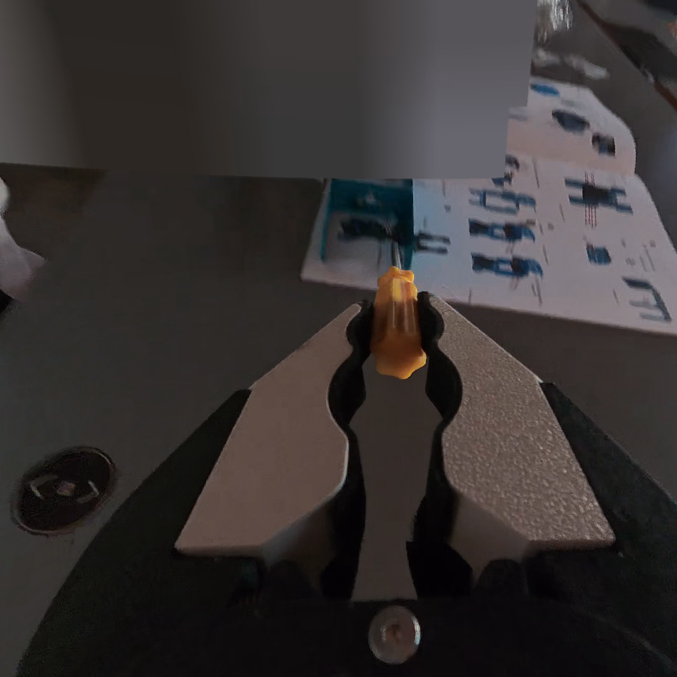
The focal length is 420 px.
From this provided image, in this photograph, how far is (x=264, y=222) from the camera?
300mm

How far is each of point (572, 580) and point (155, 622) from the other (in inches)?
2.21

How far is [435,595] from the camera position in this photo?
0.543 feet

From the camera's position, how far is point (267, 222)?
0.300 metres

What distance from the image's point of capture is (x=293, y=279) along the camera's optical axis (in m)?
0.269

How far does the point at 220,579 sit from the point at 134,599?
0.011 m

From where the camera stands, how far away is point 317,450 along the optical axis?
0.265ft

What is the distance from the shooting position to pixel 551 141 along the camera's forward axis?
38.7 centimetres

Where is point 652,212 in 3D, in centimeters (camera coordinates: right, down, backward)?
(28.2, -11.4, -33.9)

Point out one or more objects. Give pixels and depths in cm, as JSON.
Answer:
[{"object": "round black inlay", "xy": [65, 488], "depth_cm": 19.0}, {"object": "sheet", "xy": [552, 260], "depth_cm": 29.3}, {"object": "small screwdriver", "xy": [396, 326], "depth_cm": 13.4}]

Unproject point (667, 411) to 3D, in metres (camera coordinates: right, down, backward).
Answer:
(0.191, 0.042, -0.218)

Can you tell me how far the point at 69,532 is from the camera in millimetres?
180

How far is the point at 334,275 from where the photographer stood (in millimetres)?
273

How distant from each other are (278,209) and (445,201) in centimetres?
13.0
